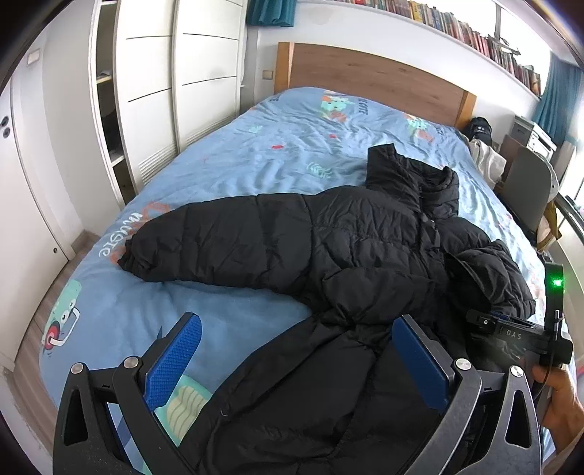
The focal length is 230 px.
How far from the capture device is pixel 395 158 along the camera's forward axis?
0.517 meters

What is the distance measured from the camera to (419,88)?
1.148 metres

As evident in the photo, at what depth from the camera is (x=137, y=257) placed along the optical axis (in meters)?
0.299

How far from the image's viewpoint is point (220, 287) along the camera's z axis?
315 millimetres

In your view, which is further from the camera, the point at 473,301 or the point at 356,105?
the point at 356,105

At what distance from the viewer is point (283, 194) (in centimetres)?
42.6

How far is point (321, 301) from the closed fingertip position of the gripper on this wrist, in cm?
16.2

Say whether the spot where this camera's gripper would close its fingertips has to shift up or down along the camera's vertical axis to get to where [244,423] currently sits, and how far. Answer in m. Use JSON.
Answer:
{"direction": "down", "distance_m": 0.139}

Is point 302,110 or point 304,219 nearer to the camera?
point 304,219

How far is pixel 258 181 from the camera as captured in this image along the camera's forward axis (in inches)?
20.14

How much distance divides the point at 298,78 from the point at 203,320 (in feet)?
5.711

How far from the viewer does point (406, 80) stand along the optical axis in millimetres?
1143

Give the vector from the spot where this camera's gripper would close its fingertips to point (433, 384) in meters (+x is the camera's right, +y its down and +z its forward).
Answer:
(0.051, 0.015, -0.070)

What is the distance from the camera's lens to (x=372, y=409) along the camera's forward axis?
0.567 feet

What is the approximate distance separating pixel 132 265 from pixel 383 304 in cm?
39.5

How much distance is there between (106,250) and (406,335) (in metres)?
0.499

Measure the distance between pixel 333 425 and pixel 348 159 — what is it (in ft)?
2.204

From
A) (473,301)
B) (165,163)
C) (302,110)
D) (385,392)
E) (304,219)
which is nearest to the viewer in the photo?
(385,392)

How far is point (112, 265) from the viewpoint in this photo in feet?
1.022

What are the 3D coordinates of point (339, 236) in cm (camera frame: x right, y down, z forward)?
(7.0, -2.1, 35.7)

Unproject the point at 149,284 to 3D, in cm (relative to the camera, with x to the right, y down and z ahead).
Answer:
(-23.7, 5.7, 30.2)

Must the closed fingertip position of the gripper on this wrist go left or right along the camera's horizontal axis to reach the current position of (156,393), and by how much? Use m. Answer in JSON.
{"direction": "left", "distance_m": 0.050}

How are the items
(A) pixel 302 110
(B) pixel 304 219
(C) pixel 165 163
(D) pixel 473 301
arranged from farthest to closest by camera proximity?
(A) pixel 302 110 → (C) pixel 165 163 → (B) pixel 304 219 → (D) pixel 473 301

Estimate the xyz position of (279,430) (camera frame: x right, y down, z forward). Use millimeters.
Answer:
(-16, 175, 165)

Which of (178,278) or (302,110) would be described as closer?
(178,278)

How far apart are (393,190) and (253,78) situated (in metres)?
1.683

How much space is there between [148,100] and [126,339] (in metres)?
0.966
